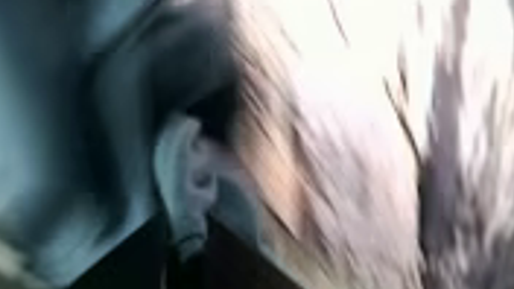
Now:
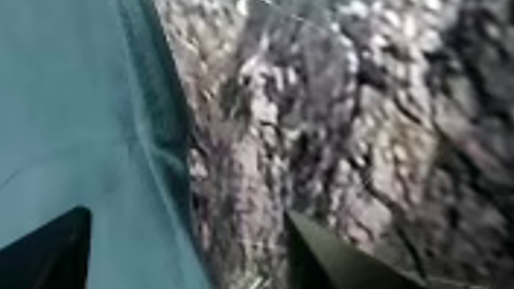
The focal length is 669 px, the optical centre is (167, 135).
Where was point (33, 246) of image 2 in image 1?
on the gripper
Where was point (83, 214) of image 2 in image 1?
on the gripper
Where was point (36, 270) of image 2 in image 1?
on the gripper
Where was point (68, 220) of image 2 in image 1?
on the gripper
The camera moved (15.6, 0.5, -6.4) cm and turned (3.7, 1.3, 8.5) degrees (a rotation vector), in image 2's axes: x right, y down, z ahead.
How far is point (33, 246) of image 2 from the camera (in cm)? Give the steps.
In image 1: it moves with the camera, so can't triangulate
Depth by eye ≈ 16.1 cm
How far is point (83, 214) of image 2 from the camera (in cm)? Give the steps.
In image 1: it moves with the camera, so can't triangulate
Depth by eye ≈ 18.8 cm
